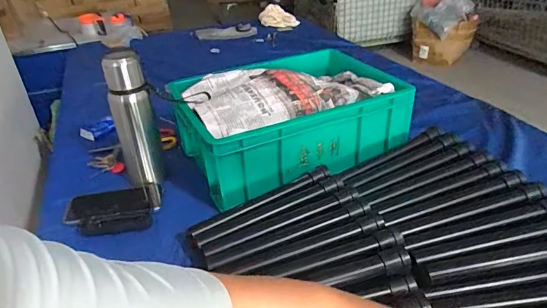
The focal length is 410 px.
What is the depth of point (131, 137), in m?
0.693
